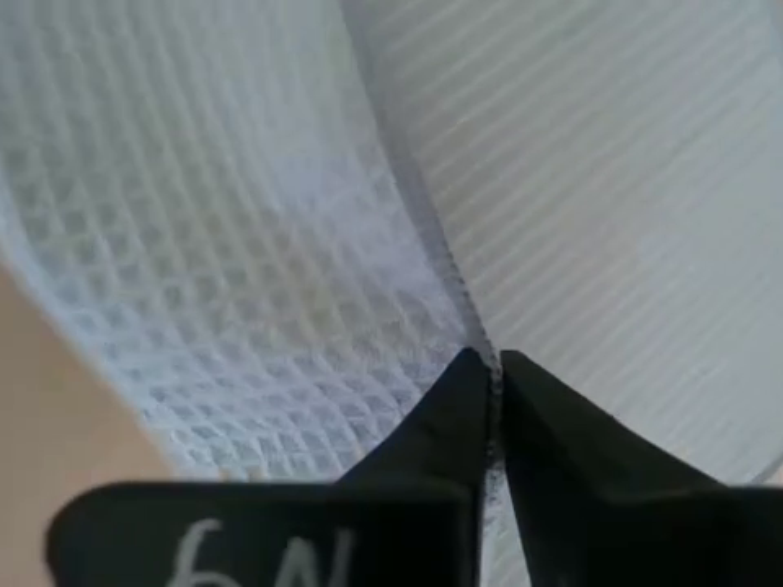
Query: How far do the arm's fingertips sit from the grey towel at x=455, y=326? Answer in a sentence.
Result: The distance separating the grey towel at x=455, y=326 from the fingertips is 6.6 cm.
